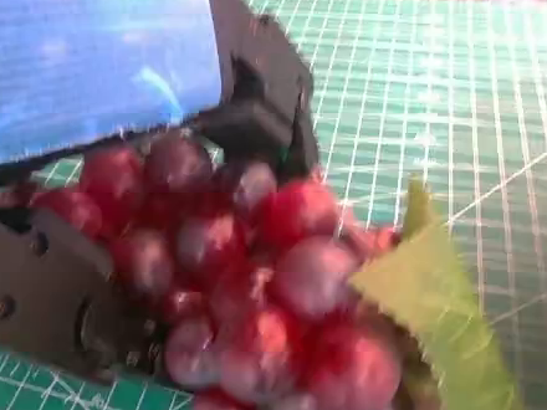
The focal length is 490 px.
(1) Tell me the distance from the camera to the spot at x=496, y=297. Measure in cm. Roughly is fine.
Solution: It's roughly 16cm from the lens.
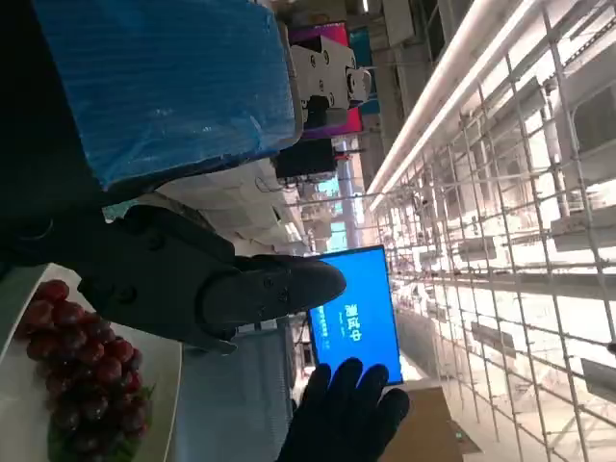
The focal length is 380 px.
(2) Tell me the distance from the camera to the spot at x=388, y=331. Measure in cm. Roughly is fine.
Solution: It's roughly 150cm from the lens.
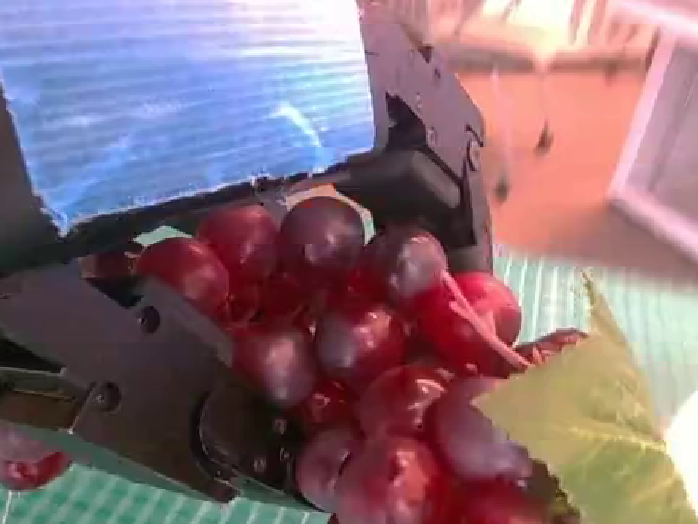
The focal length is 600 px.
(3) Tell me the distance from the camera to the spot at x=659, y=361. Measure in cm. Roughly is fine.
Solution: It's roughly 31cm from the lens.
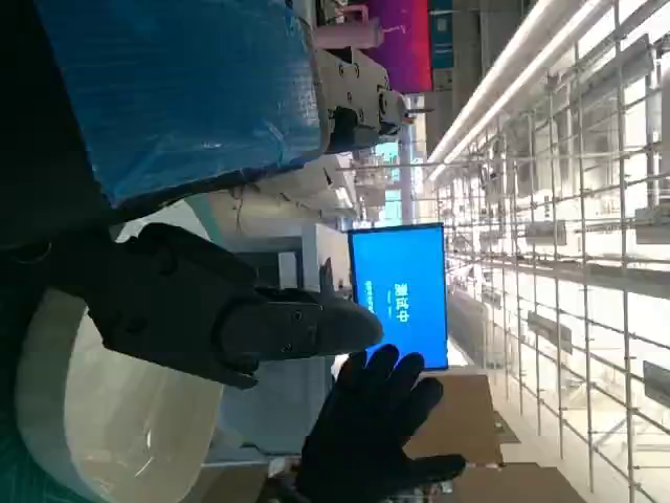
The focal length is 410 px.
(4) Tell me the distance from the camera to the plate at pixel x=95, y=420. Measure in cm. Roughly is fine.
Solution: It's roughly 30cm from the lens.
